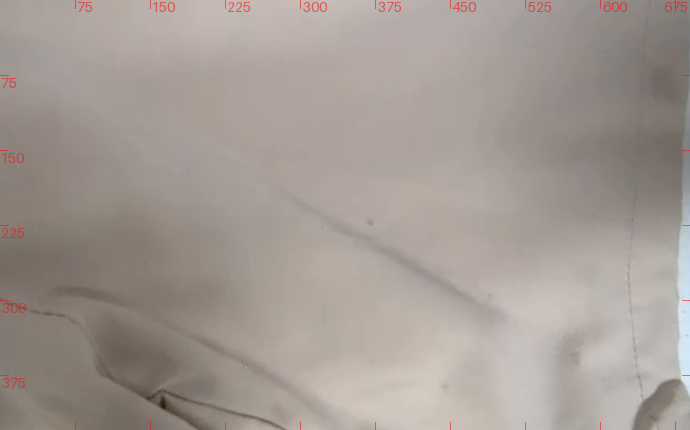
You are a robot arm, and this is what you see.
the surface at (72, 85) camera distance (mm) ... 182
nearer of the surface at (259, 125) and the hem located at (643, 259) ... surface at (259, 125)
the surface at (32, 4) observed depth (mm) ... 182
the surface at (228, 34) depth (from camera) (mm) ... 210
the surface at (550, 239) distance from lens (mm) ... 253
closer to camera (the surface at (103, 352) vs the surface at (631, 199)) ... surface at (103, 352)
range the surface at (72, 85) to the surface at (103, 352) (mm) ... 80
